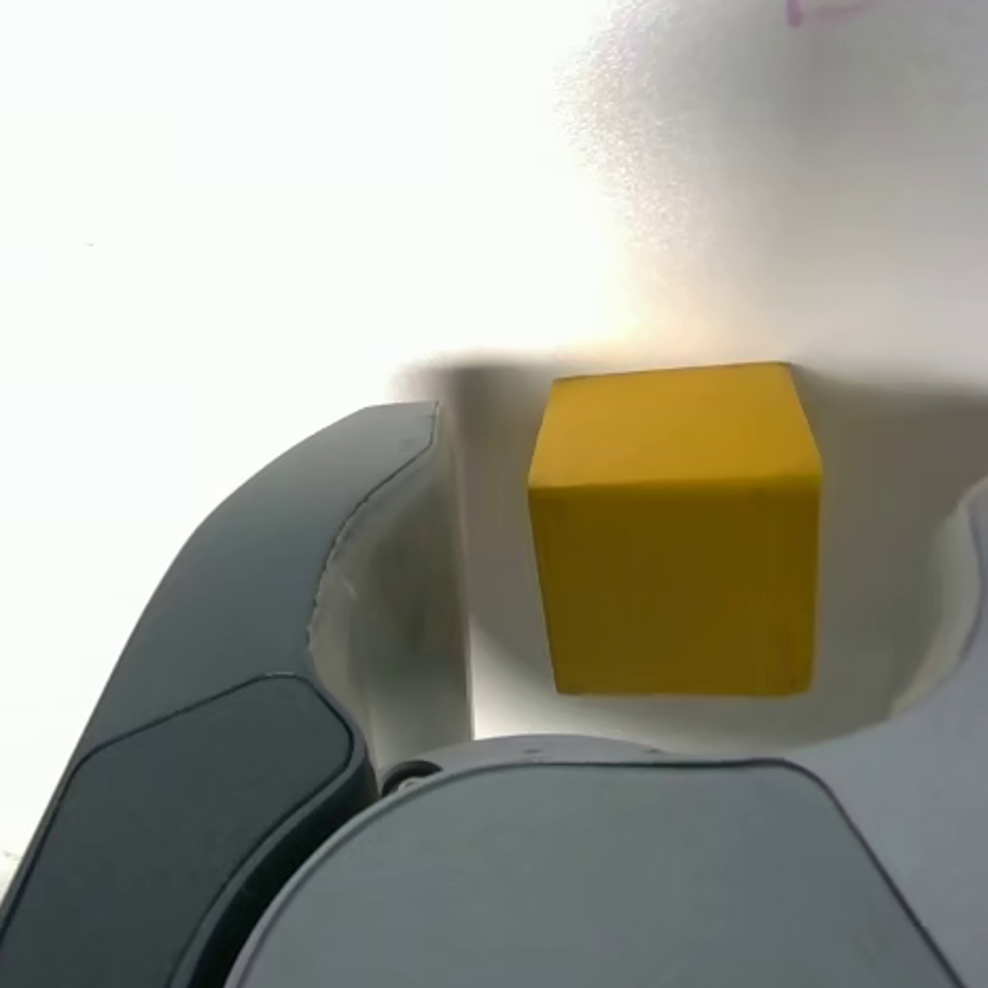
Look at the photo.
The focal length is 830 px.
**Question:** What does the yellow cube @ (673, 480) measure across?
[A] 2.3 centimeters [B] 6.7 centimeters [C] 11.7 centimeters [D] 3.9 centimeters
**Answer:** D

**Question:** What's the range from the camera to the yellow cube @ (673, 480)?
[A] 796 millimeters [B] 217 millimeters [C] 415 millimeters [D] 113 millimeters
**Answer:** D

